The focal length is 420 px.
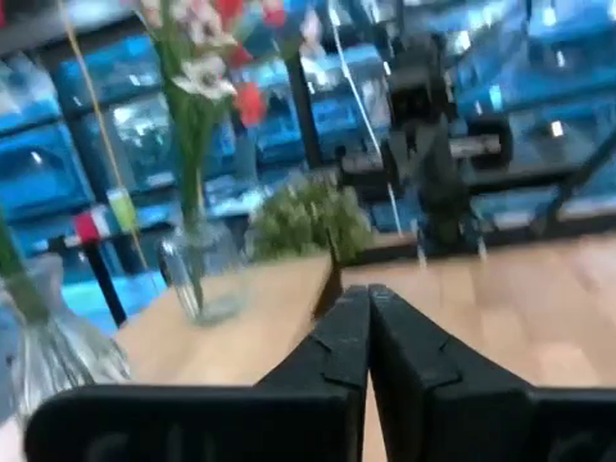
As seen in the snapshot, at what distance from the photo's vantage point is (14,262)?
8.54 inches

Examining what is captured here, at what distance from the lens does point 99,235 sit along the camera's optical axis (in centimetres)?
254.4

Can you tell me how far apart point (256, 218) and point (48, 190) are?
3937 millimetres

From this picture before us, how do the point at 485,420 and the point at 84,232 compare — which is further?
the point at 84,232

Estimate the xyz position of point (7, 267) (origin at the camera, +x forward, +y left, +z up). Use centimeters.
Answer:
(21.4, 15.1, -1.8)

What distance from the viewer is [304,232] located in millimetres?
578

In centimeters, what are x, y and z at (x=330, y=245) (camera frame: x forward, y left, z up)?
(58.0, -3.2, -2.1)

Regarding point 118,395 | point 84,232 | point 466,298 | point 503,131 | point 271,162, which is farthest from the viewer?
point 271,162

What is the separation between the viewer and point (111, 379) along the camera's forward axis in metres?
0.24

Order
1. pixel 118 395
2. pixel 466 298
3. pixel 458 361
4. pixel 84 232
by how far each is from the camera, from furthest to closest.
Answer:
pixel 84 232 > pixel 466 298 > pixel 458 361 > pixel 118 395

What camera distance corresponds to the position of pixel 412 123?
456mm

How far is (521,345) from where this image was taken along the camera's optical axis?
47.1 cm

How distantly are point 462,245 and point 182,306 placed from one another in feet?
1.80

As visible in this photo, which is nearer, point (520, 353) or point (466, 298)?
point (520, 353)

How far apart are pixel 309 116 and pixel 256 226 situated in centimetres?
71.9

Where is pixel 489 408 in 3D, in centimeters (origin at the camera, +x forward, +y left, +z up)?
(4.4, -2.0, -1.9)

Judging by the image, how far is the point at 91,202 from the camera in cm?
385.0

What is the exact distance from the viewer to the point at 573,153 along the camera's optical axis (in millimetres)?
995

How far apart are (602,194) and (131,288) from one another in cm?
325.5

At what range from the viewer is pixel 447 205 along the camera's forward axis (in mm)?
743

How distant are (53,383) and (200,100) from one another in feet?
0.76

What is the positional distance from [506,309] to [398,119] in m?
0.30

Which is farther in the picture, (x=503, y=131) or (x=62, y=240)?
(x=62, y=240)
